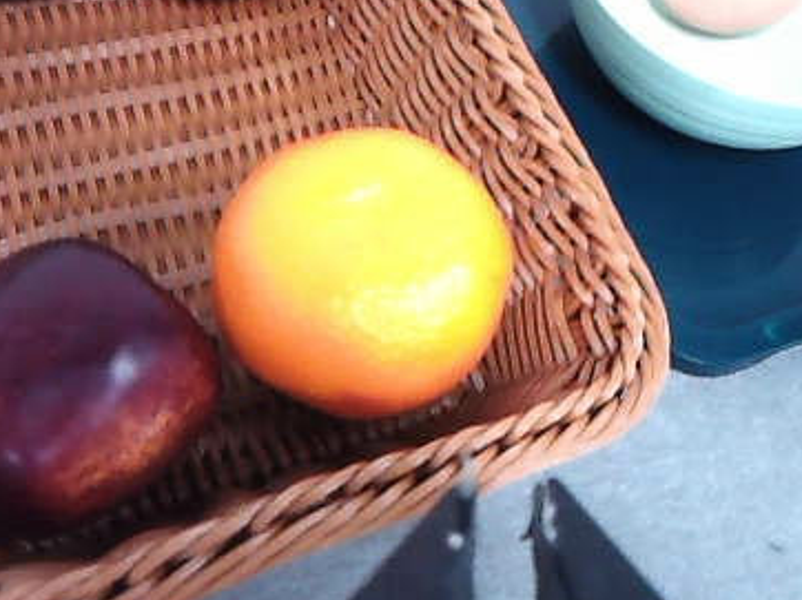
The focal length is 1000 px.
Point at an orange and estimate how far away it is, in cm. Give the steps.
Location: (362, 251)
Opposite edges: (229, 204), (493, 335)
Size in pixels = sqrt((493 - 229)^2 + (335 - 204)^2) = 295 px
Real size ≈ 7.4 cm
Distance = focal length * real size / size in pixels = 1000 * 7.4 / 295 = 25.1 cm
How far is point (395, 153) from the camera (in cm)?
25.4
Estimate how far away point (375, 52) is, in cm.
33.2
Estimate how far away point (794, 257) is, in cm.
34.9
